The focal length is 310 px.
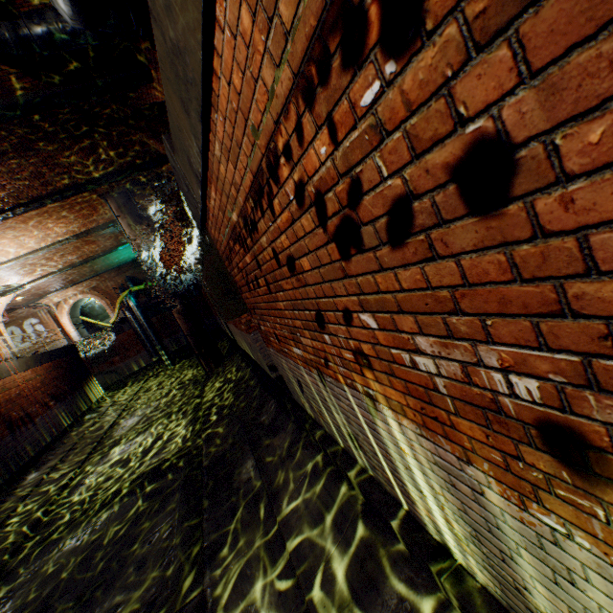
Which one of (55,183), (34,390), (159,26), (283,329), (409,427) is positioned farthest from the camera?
(34,390)

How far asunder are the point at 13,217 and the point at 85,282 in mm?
17906

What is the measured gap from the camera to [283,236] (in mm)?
2086

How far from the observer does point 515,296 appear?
794mm

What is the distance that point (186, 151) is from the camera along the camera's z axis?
316 cm

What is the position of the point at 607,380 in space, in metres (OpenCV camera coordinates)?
(0.69, 0.17, 0.70)

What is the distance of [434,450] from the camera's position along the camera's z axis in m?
1.67

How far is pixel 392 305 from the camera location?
132cm

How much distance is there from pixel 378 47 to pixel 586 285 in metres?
0.75

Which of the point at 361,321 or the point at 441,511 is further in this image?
the point at 441,511

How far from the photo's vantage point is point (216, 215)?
12.4 feet

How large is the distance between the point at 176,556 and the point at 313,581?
10.4 ft

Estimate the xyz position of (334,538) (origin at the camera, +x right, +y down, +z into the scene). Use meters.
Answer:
(0.30, 2.50, 3.29)

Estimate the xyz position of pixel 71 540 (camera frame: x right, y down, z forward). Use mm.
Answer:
(-5460, 5438, 7117)

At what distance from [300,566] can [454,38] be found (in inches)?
170

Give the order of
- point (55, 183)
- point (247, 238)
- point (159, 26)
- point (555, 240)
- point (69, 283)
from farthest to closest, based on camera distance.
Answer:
point (69, 283) → point (55, 183) → point (247, 238) → point (159, 26) → point (555, 240)

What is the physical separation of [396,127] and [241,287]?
426 cm

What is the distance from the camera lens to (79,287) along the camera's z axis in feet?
90.8

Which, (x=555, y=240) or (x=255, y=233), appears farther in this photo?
(x=255, y=233)

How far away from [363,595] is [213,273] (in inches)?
276

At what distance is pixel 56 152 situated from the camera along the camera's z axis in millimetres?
10070

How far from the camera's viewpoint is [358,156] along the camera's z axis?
3.45ft

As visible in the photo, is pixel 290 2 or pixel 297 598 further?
pixel 297 598
